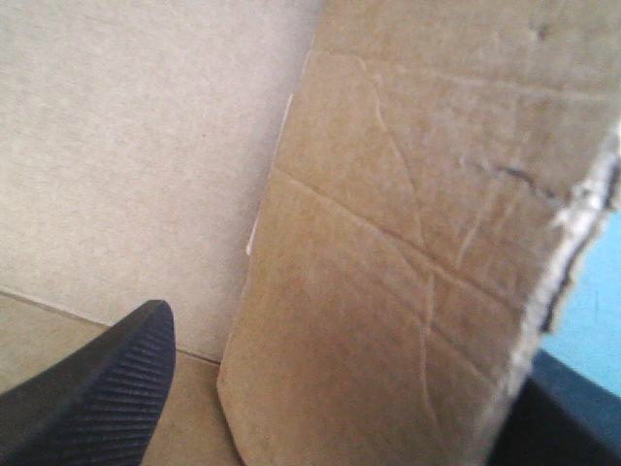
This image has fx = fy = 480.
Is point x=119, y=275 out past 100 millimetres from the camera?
Yes.

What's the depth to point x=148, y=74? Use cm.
17.9 centimetres.

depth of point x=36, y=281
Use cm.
20.2 centimetres.

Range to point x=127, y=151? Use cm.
18.6 centimetres.

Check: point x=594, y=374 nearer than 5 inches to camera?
No.

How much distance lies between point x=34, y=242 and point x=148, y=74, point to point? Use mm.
85 millimetres.

